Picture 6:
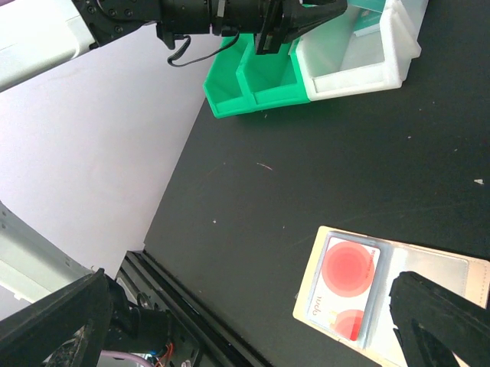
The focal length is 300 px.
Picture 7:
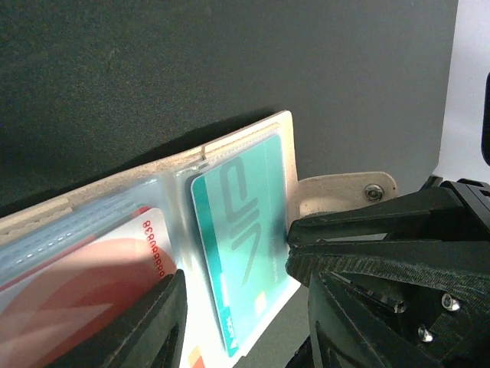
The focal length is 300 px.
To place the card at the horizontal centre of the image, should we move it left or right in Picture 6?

left

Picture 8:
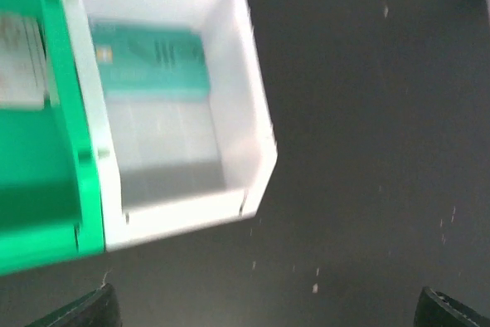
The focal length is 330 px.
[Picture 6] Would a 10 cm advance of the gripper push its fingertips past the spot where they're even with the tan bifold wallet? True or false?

false

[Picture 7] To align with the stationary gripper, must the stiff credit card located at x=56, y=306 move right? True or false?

true

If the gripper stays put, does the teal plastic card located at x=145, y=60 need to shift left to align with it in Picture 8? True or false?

false

